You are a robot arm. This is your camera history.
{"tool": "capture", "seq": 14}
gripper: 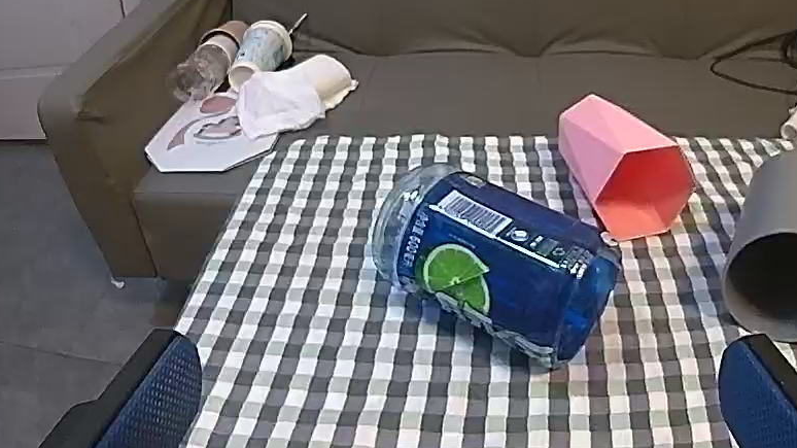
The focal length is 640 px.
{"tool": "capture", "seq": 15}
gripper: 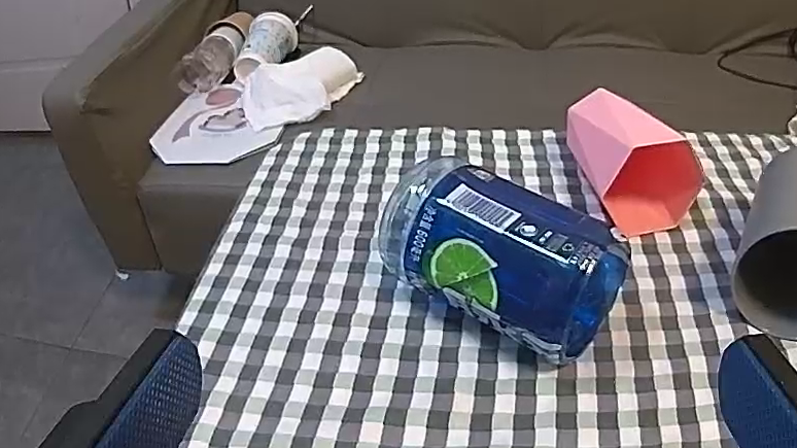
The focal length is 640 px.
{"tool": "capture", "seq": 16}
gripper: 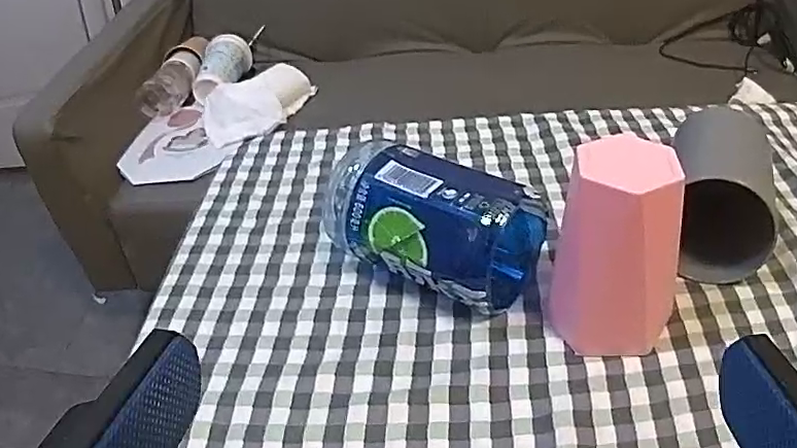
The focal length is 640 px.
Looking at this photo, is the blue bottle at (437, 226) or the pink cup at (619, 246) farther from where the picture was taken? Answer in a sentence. In this photo, of the blue bottle at (437, 226) and the pink cup at (619, 246), the more distant one is the blue bottle.
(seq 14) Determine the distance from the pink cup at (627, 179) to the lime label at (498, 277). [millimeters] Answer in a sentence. The 3D distance between the pink cup at (627, 179) and the lime label at (498, 277) comes to 148 mm.
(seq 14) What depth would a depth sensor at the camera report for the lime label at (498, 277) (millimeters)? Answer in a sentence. The picture puts the lime label at (498, 277) at a depth of 277 mm.
